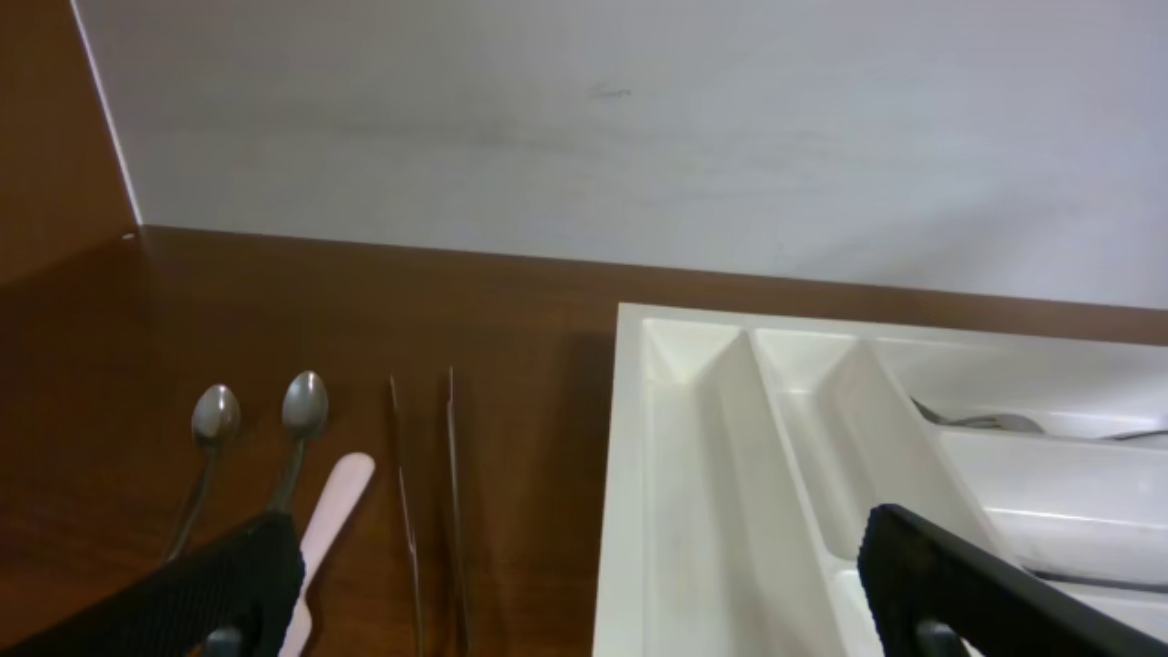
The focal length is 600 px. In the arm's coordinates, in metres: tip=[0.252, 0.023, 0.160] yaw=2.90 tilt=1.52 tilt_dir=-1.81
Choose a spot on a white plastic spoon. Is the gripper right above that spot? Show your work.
White plastic spoon: at (351, 475)
Where the gripper would land: below the image
Offset right in the image ≈ -0.124 m
Offset up in the image ≈ 0.185 m
Image right, in the arm's axes = (cos(yaw), sin(yaw)) = (cos(2.90), sin(2.90)) = (-0.971, 0.239)
Image up, in the arm's axes = (-sin(yaw), cos(yaw)) = (-0.239, -0.971)
Move = offset right * image right + offset up * image up = -0.124 * (-0.971, 0.239) + 0.185 * (-0.239, -0.971) = (0.076, -0.209) m
New position = tip + move = (0.252, 0.023) + (0.076, -0.209) = (0.328, -0.186) m
Length of the move = sqrt(0.076^2 + (-0.209)^2) = 0.222 m
Lined up (within 0.02 m)? 0.222 >= 0.02, so no
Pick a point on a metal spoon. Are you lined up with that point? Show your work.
Metal spoon: at (305, 398)
Where the gripper would land: below the image
Offset right in the image ≈ -0.169 m
Offset up in the image ≈ 0.236 m
Image right, in the arm's axes = (cos(yaw), sin(yaw)) = (cos(2.90), sin(2.90)) = (-0.971, 0.239)
Image up, in the arm's axes = (-sin(yaw), cos(yaw)) = (-0.239, -0.971)
Move = offset right * image right + offset up * image up = -0.169 * (-0.971, 0.239) + 0.236 * (-0.239, -0.971) = (0.108, -0.270) m
New position = tip + move = (0.252, 0.023) + (0.108, -0.270) = (0.360, -0.247) m
Length of the move = sqrt(0.108^2 + (-0.270)^2) = 0.291 m
Lined up (within 0.02 m)? 0.291 >= 0.02, so no
